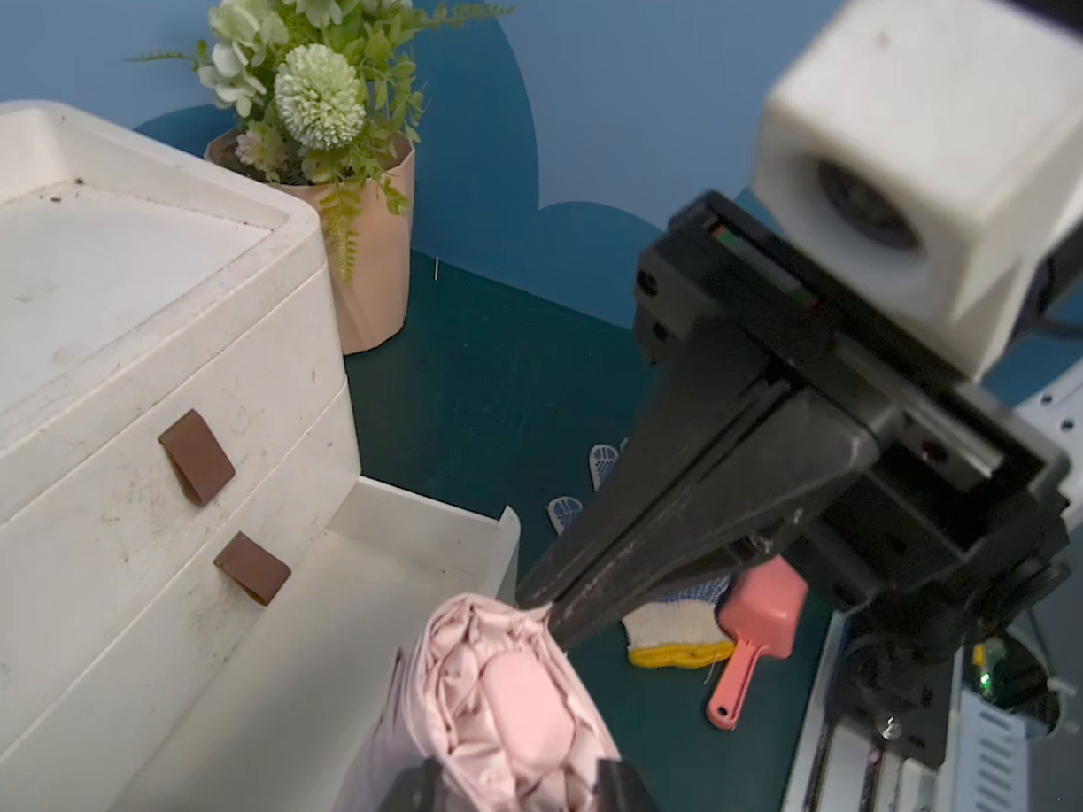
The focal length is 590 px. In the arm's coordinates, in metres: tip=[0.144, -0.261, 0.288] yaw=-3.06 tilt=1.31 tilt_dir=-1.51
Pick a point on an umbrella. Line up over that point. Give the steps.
Umbrella: pixel (516, 707)
Spot straight below the gripper: (519, 770)
Error right in the image ≈ 0.000 m
Error up in the image ≈ 0.008 m
Image right, in the arm's axes = (cos(yaw), sin(yaw)) = (cos(-3.06), sin(-3.06)) = (-0.997, -0.082)
Image up, in the arm's axes = (-sin(yaw), cos(yaw)) = (0.082, -0.997)
Move = error right · image right + error up · image up = 0.000 · (-0.997, -0.082) + 0.008 · (0.082, -0.997) = (0.001, -0.008) m
New position = tip + move = (0.144, -0.261) + (0.001, -0.008) = (0.145, -0.269) m
Length of the move = √(0.001² + (-0.008)²) = 0.008 m
Lined up to begin with (within 0.02 m)? 0.008 < 0.02, so yes
